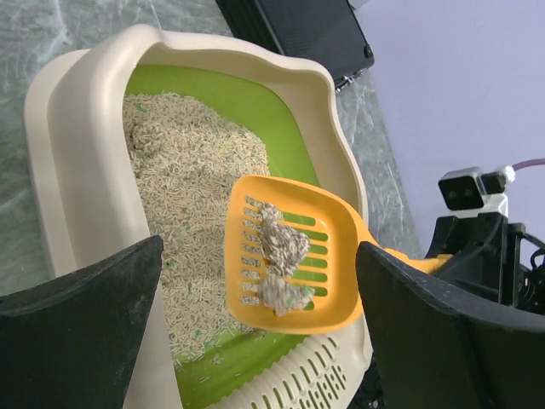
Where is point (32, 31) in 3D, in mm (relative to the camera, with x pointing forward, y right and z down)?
(298, -216, -158)

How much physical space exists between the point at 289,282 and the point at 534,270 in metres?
0.30

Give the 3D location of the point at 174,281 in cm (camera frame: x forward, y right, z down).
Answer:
(31.8, -9.2, 7.2)

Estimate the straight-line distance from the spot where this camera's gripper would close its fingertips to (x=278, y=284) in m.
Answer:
0.08

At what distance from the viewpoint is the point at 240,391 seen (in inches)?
10.43

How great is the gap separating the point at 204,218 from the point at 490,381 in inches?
12.27

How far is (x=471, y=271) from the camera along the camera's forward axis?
0.30m

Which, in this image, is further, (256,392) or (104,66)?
(256,392)

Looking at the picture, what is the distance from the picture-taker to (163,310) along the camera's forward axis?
18.3 cm

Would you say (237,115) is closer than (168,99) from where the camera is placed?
No

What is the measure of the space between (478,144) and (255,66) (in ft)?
1.85

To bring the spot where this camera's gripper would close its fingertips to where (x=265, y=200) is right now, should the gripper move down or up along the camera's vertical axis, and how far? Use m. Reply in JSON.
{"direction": "up", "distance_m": 0.022}

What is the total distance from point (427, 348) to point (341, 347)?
0.920 feet

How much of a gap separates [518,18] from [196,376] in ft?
2.57

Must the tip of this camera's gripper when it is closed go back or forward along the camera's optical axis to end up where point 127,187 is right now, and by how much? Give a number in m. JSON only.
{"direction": "forward", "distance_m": 0.027}

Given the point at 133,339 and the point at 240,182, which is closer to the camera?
the point at 133,339

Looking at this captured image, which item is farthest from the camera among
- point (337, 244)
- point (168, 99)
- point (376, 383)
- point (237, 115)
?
point (376, 383)

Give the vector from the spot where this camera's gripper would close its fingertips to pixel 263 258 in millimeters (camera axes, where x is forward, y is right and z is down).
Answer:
(75, 1, 17)

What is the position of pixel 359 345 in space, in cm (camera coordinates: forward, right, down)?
(35.1, 9.4, 14.7)

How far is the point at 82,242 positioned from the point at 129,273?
103 millimetres

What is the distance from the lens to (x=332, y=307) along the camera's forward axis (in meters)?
0.24

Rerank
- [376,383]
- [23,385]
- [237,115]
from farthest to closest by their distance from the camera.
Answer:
[376,383] > [237,115] > [23,385]

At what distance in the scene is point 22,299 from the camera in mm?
79

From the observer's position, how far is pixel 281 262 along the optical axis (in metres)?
0.23

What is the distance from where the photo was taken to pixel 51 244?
0.20m

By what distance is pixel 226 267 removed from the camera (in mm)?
207

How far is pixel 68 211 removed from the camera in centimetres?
20.4
